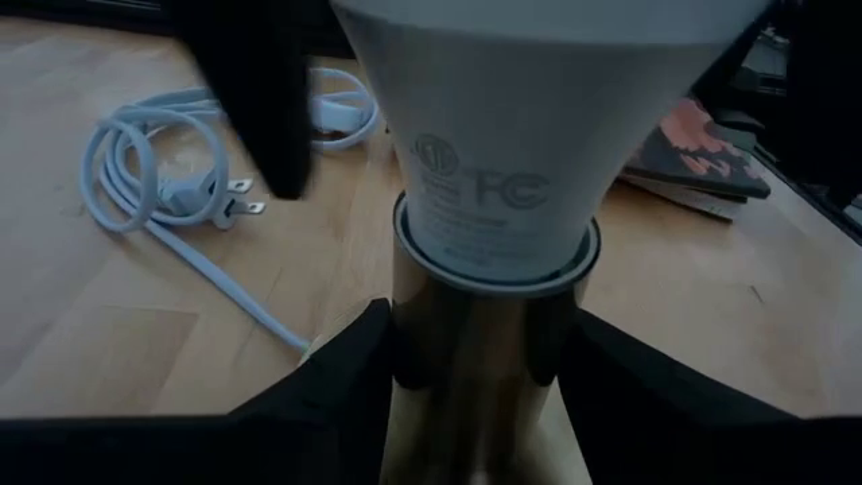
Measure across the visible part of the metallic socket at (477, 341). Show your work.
True size ≈ 3.3 cm
Edges: (396, 339), (562, 345)
Size in the image = √((562 - 396)² + (345 - 339)²) = 166 px
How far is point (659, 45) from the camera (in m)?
0.041
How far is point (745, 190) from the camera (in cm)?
23.7
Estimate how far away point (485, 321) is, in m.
0.072
